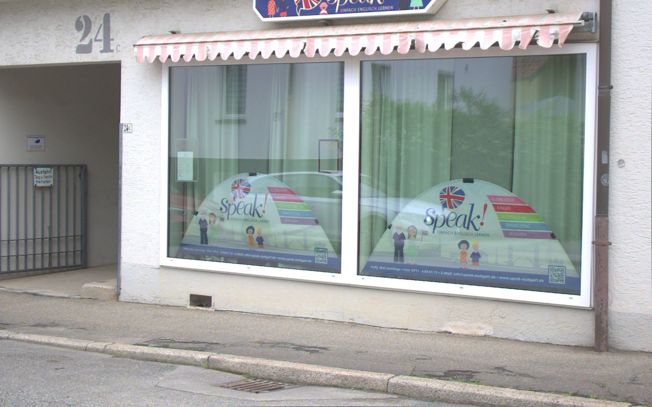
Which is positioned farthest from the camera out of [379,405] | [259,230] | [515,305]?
[259,230]

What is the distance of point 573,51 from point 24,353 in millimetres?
5456

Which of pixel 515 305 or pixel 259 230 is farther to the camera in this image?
pixel 259 230

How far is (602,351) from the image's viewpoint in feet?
31.2

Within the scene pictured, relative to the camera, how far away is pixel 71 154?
1531cm

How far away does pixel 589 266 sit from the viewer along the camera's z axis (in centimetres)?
946

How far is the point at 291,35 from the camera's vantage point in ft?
37.1

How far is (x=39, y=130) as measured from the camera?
14827 mm

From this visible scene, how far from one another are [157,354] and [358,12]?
139 inches

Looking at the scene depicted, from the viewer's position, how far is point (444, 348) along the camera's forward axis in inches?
400

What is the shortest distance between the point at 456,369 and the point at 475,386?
62 cm

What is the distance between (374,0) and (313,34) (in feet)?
2.80

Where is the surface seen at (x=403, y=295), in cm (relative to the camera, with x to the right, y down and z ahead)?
(72, 87, 1058)

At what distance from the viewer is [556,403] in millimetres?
7895

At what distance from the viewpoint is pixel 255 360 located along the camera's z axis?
9.57 metres

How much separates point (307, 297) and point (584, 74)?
3.42m

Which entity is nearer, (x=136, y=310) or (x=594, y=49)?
(x=594, y=49)

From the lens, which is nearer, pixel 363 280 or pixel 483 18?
pixel 483 18

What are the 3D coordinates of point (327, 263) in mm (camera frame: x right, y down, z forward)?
(34, 612, 11236)

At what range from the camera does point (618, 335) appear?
944 centimetres

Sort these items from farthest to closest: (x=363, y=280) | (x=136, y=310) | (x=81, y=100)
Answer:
(x=81, y=100) → (x=136, y=310) → (x=363, y=280)

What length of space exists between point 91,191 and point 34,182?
3.07 feet

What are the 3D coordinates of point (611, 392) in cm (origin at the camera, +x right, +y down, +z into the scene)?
(205, 137, 831)
